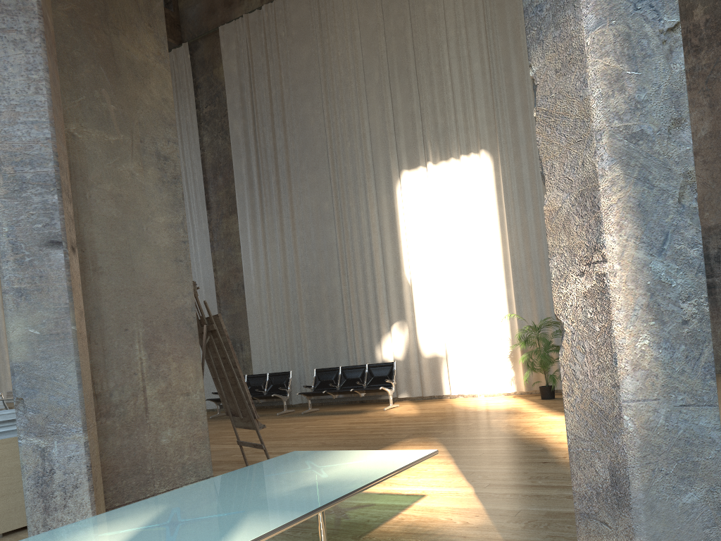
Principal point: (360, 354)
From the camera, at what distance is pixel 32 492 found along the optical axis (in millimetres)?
3113

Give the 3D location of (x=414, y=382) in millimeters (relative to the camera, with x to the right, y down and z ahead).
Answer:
(1046, 542, 12020)

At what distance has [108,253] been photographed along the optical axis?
14.1 ft

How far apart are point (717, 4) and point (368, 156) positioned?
615 centimetres

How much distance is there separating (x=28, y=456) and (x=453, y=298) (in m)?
9.23

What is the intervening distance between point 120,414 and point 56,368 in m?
1.18

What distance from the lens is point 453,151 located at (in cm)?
1136

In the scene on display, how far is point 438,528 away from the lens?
370 centimetres

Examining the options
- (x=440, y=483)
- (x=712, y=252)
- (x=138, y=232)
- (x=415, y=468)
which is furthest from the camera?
(x=712, y=252)

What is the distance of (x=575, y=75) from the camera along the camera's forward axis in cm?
177

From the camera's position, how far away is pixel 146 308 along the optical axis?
179 inches

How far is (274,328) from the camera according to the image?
1368 centimetres

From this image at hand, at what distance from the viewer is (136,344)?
4.44 m

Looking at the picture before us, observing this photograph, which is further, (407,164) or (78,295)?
(407,164)

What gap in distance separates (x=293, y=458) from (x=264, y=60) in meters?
12.2

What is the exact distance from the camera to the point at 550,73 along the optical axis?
189 cm

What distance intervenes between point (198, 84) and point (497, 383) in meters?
9.92

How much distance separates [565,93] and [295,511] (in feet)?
5.39

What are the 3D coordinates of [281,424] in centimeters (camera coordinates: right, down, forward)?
(-133, 118, 1042)

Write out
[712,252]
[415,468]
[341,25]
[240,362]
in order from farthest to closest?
[240,362]
[341,25]
[712,252]
[415,468]

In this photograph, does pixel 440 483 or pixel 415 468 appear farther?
pixel 415 468

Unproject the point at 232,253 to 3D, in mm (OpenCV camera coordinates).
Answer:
(-2985, -2345, 14374)
